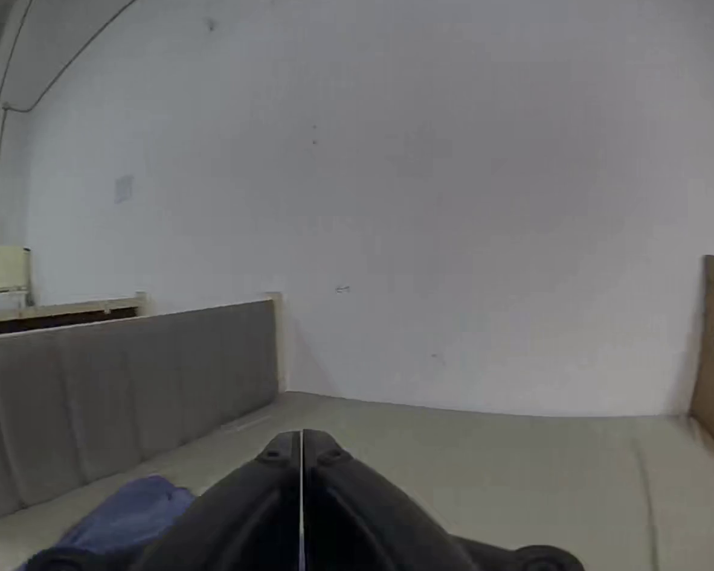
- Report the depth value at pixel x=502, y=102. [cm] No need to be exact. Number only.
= 96
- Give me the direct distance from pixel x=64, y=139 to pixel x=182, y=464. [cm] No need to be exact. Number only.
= 312
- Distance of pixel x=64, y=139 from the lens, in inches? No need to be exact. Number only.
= 83
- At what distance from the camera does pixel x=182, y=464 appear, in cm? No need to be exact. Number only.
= 67
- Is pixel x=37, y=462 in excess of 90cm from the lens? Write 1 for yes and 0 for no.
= 0
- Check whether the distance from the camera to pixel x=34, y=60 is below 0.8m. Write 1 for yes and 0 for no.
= 0
